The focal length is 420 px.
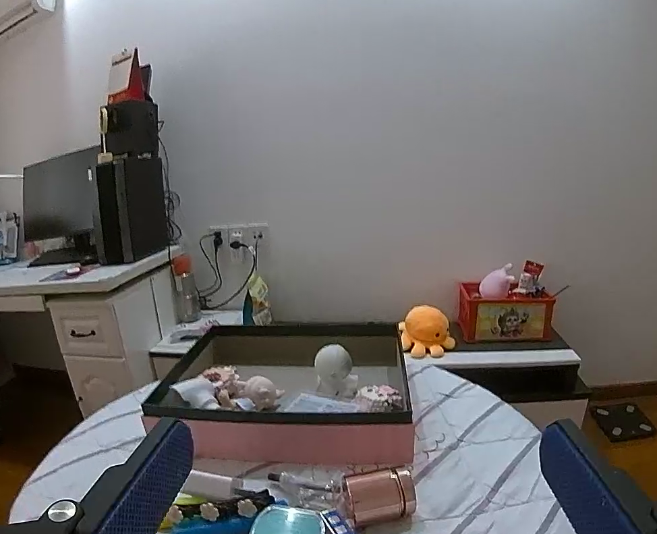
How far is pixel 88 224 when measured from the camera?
1504 mm

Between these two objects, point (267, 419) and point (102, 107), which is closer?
point (267, 419)

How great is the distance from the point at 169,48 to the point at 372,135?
939mm

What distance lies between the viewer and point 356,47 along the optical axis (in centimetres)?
140.2

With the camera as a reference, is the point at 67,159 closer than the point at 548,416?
No

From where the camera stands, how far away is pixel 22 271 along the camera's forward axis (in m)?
1.434

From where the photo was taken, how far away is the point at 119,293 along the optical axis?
1.194 m

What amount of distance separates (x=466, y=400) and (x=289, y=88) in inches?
52.88

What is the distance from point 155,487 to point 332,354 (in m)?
0.390

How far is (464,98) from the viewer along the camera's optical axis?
4.561 ft

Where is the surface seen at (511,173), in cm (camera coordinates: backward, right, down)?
(-142.2, 67.4, -36.0)

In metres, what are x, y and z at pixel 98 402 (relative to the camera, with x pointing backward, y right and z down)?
(-1.243, -0.818, 0.448)

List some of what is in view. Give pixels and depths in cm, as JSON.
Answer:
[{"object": "pink box", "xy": [278, 440], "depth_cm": 37.1}]

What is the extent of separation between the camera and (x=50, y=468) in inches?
13.34

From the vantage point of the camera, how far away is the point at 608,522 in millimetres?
59

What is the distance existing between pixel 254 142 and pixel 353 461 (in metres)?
1.365

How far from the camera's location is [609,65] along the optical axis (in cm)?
126.1

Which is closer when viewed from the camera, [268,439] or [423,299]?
[268,439]
